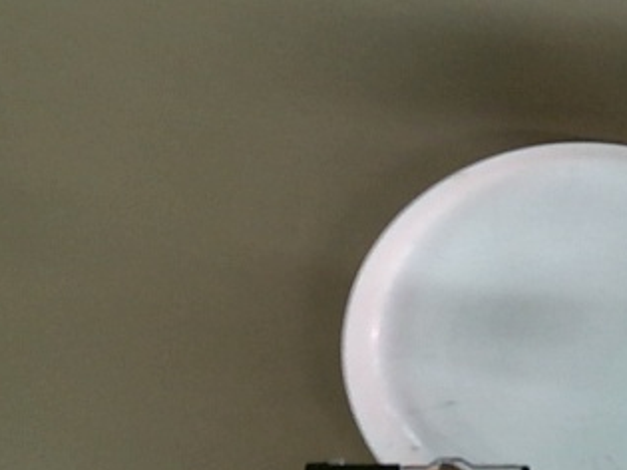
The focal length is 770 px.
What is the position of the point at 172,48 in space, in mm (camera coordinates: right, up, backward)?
(-54, 72, -313)

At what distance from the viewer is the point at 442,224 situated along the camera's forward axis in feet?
0.966

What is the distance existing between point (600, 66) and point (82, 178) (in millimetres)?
217

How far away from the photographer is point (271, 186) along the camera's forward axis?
12.56 inches

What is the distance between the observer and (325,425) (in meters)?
0.350

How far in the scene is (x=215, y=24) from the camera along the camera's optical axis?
0.996 feet

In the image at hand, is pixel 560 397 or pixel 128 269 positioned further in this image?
pixel 128 269

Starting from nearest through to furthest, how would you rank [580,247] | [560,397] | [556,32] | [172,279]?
[556,32] < [580,247] < [560,397] < [172,279]

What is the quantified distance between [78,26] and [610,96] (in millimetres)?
207

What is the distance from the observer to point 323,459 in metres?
0.353

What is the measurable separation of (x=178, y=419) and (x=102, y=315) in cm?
6.0

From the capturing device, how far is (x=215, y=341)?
0.353 metres

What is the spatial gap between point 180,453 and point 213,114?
0.169 meters

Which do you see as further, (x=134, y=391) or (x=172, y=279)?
(x=134, y=391)

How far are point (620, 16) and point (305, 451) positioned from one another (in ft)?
0.757

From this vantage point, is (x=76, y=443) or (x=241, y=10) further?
(x=76, y=443)

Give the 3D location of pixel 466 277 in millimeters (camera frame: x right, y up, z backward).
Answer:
(61, -17, -303)

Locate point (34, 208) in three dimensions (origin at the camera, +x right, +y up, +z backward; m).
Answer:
(-0.121, 0.011, -0.359)

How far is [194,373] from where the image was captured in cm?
36.3

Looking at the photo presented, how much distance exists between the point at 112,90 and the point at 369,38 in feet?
0.359

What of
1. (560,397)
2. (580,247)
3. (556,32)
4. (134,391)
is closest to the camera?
(556,32)

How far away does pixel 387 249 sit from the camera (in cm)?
29.5

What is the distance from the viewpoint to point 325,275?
325 millimetres
